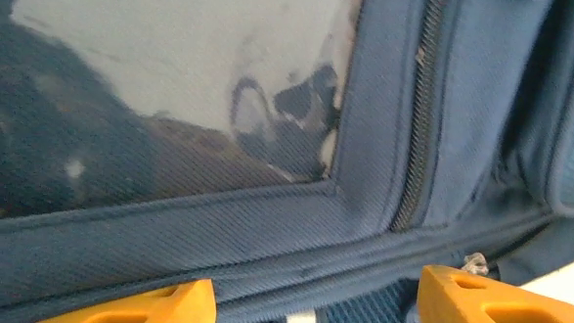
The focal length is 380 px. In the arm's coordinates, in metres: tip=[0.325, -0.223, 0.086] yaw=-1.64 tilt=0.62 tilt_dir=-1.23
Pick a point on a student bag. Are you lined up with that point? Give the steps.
Student bag: pixel (293, 237)
Going straight down, the gripper lands at: (296, 272)
Gap right in the image ≈ -0.001 m
Gap up in the image ≈ 0.010 m
Image right, in the arm's axes = (cos(yaw), sin(yaw)) = (cos(-1.64), sin(-1.64)) = (-0.069, -0.998)
Image up, in the arm's axes = (-sin(yaw), cos(yaw)) = (0.998, -0.069)
Move = gap right * image right + gap up * image up = -0.001 * (-0.069, -0.998) + 0.010 * (0.998, -0.069) = (0.010, 0.000) m
Target = tip + move = (0.325, -0.223) + (0.010, 0.000) = (0.335, -0.223) m
Length of the move = sqrt(0.010^2 + 0.000^2) = 0.010 m
Lined up (within 0.02 m)? 0.010 < 0.02, so yes
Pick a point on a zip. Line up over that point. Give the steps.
Zip: pixel (420, 100)
Going straight down, the gripper lands at: (296, 272)
Gap right in the image ≈ 0.037 m
Gap up in the image ≈ 0.043 m
Image right, in the arm's axes = (cos(yaw), sin(yaw)) = (cos(-1.64), sin(-1.64)) = (-0.069, -0.998)
Image up, in the arm's axes = (-sin(yaw), cos(yaw)) = (0.998, -0.069)
Move = gap right * image right + gap up * image up = 0.037 * (-0.069, -0.998) + 0.043 * (0.998, -0.069) = (0.040, -0.040) m
Target = tip + move = (0.325, -0.223) + (0.040, -0.040) = (0.365, -0.263) m
Length of the move = sqrt(0.040^2 + (-0.040)^2) = 0.057 m
Lined up already (within 0.02 m)? 0.057 >= 0.02, so no
